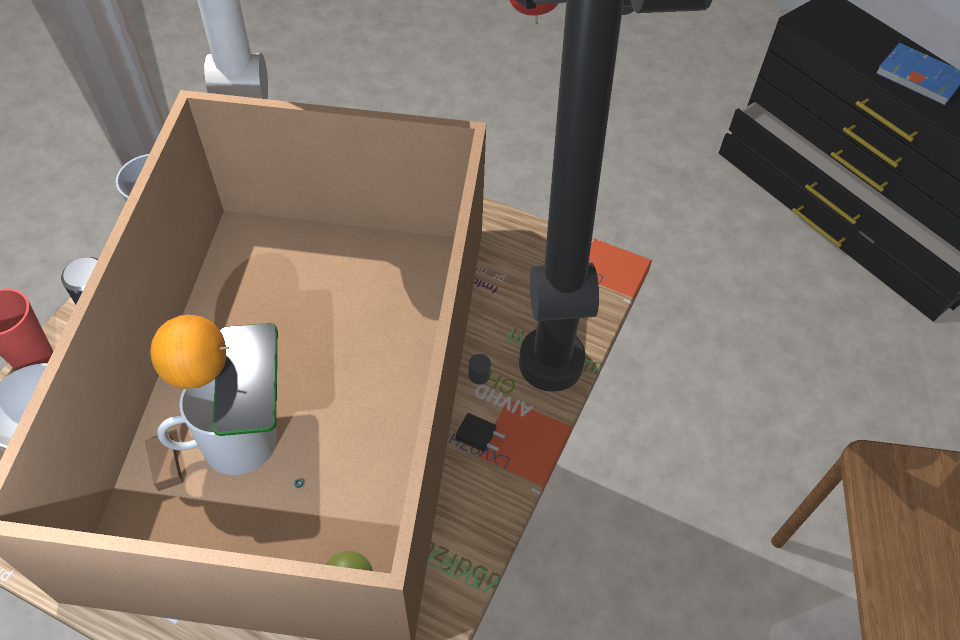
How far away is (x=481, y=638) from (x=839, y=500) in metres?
0.889

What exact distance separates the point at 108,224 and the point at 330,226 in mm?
1413

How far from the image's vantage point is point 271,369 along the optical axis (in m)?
1.003

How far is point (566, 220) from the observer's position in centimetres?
91.2

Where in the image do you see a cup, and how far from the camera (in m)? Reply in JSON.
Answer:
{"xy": [25, 335], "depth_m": 1.058}

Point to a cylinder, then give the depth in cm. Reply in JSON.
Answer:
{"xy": [479, 369], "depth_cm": 111.3}

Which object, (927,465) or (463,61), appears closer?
(927,465)

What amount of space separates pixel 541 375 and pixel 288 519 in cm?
35.7

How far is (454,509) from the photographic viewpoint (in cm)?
103.7

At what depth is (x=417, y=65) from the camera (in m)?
2.840

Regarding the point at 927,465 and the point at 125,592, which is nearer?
the point at 125,592

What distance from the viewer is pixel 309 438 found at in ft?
3.552

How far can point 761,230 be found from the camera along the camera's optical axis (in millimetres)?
2470

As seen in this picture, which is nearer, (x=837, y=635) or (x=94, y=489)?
(x=94, y=489)

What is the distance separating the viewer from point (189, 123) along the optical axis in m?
1.131

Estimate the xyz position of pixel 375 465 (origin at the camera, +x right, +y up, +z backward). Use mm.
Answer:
(-129, -179, -1064)

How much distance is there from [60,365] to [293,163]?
1.434 feet

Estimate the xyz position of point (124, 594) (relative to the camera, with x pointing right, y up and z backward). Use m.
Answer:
(-0.369, -0.285, -0.896)

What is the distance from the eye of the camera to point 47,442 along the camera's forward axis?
87.7cm
